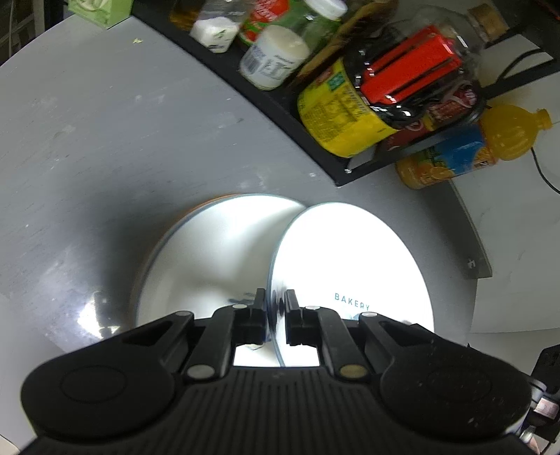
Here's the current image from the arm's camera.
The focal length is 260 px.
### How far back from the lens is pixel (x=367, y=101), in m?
0.198m.

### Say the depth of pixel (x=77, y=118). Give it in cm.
15.8cm.

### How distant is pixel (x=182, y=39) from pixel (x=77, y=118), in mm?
139mm.

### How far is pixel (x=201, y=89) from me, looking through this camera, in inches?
9.0in.

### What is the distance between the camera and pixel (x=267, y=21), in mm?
204mm.

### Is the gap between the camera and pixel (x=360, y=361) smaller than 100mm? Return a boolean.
True

